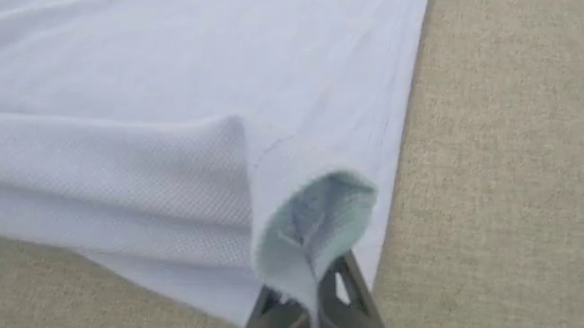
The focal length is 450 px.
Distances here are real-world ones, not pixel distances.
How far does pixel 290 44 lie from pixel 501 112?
0.124 metres

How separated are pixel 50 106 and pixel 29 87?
2.3cm

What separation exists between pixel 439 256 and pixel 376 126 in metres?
0.072

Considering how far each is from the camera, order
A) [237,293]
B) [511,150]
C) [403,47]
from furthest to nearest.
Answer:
[403,47]
[511,150]
[237,293]

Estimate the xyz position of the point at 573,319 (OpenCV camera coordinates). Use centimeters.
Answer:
(11.3, 6.3, 17.2)

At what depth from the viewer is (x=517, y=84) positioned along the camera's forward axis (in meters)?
0.240

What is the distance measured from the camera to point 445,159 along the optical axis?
0.215 metres

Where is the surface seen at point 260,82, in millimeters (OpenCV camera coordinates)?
(-17, -45, 254)

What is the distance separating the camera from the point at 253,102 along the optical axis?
24.4 centimetres

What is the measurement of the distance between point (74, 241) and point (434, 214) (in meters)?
0.158

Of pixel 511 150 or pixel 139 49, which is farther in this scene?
pixel 139 49

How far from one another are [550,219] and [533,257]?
0.021 metres

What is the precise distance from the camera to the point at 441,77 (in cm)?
24.6

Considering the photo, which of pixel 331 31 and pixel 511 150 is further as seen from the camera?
pixel 331 31

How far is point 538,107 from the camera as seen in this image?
23.0 centimetres

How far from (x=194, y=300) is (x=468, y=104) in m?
0.165

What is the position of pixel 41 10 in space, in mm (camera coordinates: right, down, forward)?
(-155, -95, 290)

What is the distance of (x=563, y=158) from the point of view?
0.211 meters

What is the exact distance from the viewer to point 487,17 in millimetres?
276

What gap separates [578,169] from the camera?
20.7 cm

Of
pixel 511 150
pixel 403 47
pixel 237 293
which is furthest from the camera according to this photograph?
pixel 403 47

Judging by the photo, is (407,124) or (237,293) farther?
(407,124)

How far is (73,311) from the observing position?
19.6 centimetres
